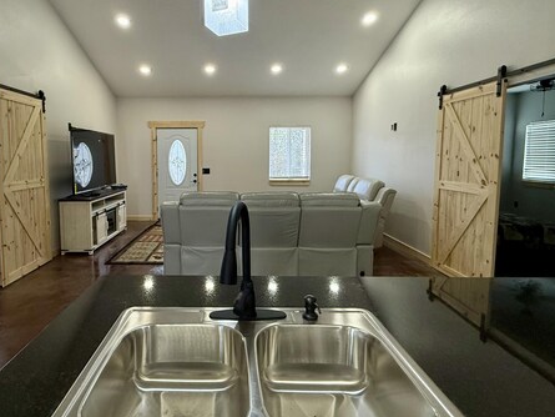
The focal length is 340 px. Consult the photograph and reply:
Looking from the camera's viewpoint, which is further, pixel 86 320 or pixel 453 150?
pixel 453 150

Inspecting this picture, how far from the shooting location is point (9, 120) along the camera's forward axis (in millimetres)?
3295

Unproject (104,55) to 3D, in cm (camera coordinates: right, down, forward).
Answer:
(-294, -258, 519)

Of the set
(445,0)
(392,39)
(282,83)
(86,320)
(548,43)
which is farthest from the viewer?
(282,83)

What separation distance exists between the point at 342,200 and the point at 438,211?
1698mm

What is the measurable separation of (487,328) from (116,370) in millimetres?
1036

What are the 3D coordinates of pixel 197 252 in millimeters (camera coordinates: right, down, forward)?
(-806, 426, 3311)

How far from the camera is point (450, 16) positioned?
4.09 m

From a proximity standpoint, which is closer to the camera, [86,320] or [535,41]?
[86,320]

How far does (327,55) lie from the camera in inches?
228

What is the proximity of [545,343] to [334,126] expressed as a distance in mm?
6897

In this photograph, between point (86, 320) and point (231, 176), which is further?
point (231, 176)

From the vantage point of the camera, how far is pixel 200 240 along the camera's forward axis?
3271 mm

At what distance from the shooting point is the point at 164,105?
272 inches

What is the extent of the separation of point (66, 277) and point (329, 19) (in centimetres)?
489

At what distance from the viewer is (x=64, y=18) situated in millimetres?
4279

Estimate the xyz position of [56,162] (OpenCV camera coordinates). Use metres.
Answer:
(-3.20, -0.65, 4.47)

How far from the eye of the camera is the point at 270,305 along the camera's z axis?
1.18 metres

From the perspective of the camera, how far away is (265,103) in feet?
23.8

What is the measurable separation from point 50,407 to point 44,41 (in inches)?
194

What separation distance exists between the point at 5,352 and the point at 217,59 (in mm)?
5043

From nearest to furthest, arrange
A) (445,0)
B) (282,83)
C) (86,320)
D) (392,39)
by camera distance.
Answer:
(86,320) → (445,0) → (392,39) → (282,83)

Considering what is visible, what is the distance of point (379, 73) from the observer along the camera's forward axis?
6.01m
